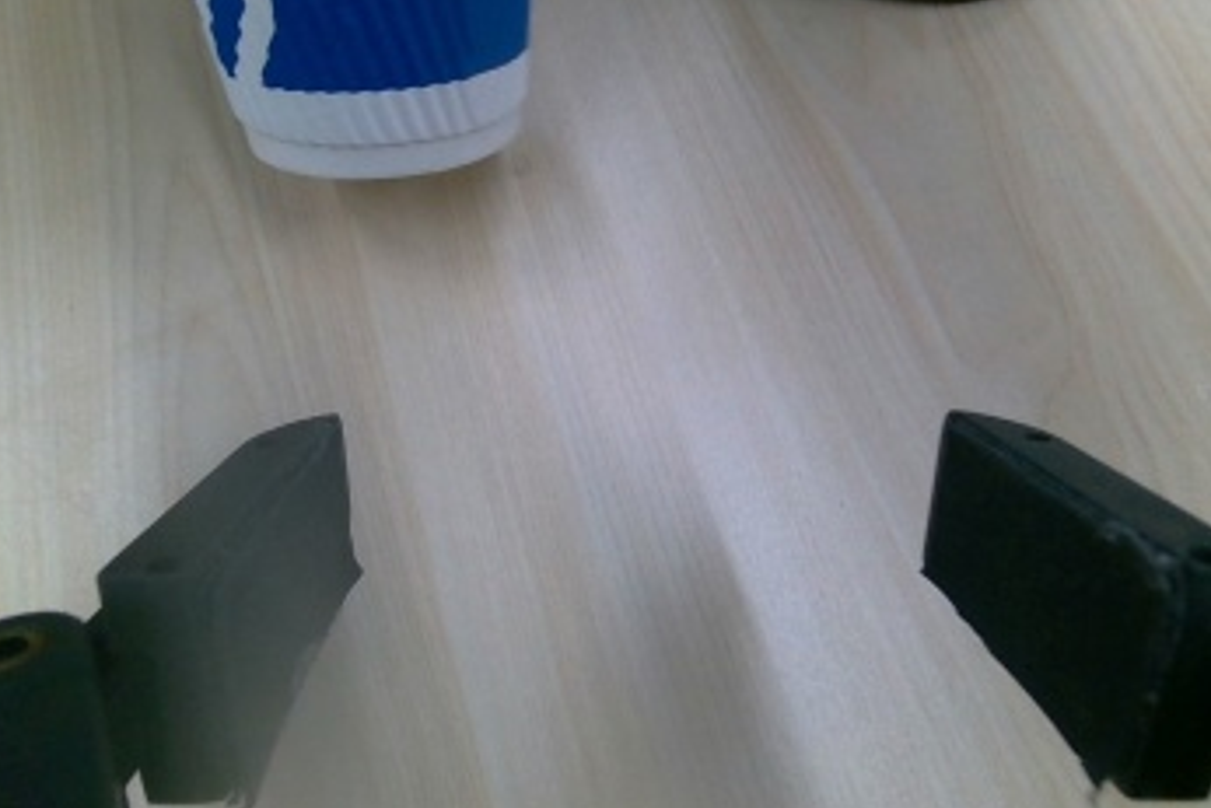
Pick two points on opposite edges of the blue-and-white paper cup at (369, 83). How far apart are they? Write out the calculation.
Actual size ≈ 5.5 cm
Edge pixels: (225, 83), (526, 83)
Apparent size = 526 − 225 = 301 px
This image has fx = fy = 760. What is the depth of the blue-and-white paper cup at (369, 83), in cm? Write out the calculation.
Depth = focal length × actual size / apparent size = 760 × 5.5 / 301 = 13.9 cm
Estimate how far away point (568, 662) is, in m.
0.149
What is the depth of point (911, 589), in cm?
15.3
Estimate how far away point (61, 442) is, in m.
0.161
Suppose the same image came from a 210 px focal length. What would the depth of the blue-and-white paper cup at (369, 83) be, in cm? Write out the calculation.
Depth = focal length × actual size / apparent size = 210 × 5.5 / 301 = 3.8 cm
